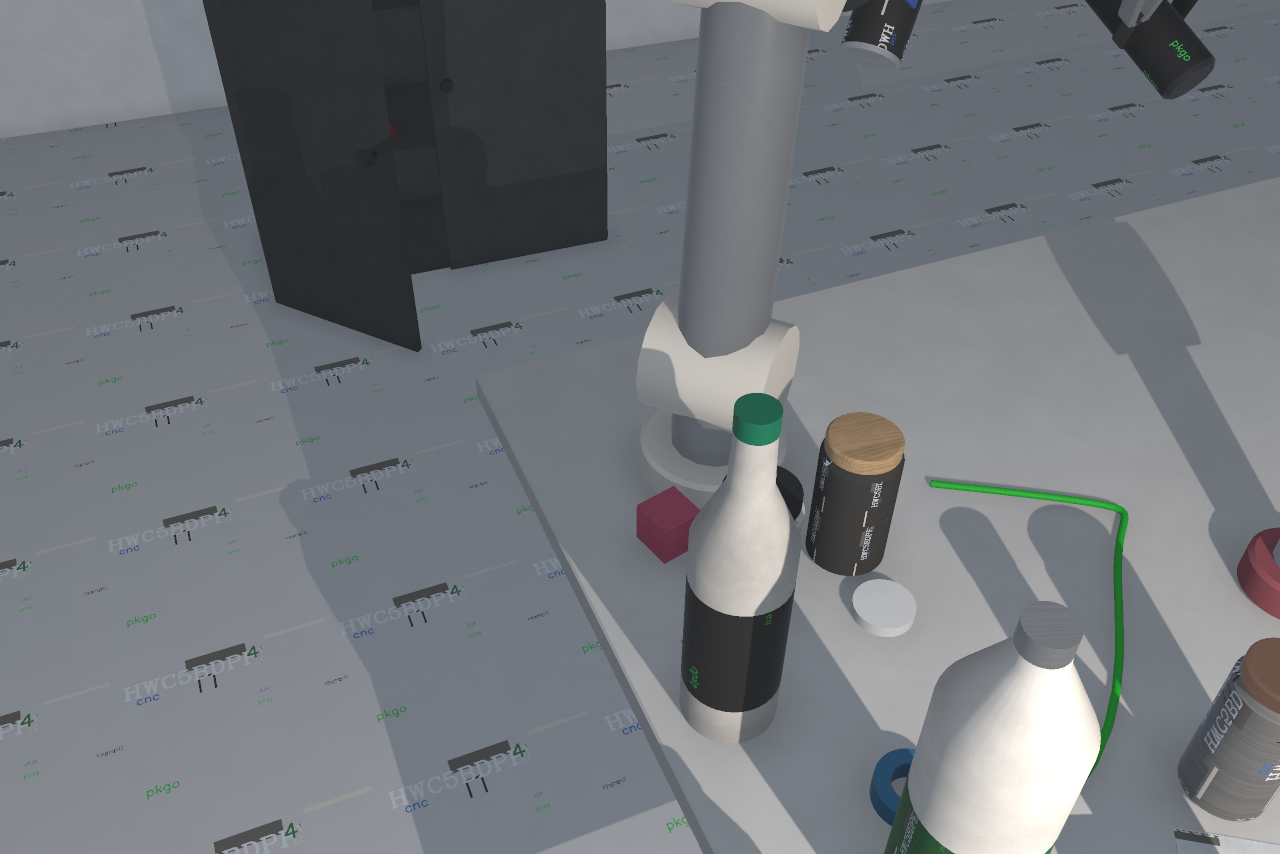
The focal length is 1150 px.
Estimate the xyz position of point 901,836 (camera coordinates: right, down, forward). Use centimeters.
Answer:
(15.6, 24.4, 68.5)

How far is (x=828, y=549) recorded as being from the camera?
974 millimetres

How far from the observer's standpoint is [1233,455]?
3.657 feet

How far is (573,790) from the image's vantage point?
5.122 feet

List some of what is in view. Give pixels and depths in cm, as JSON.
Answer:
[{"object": "cube", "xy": [666, 523], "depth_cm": 98.2}]

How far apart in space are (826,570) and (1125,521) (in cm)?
28.4

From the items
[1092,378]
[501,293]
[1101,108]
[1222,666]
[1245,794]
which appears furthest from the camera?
[1101,108]

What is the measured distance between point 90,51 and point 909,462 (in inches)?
101.91

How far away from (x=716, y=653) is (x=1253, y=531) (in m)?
0.559

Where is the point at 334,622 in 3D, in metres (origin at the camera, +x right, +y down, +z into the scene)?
(-0.472, 0.302, 1.772)

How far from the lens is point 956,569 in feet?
3.283

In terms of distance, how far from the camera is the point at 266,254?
2.313 metres

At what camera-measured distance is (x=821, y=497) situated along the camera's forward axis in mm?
950

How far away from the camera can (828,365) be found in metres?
1.213

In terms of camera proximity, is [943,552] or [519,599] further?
[519,599]

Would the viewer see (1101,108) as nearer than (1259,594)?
No

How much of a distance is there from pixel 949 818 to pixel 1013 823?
3.6 cm

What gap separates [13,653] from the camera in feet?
5.647
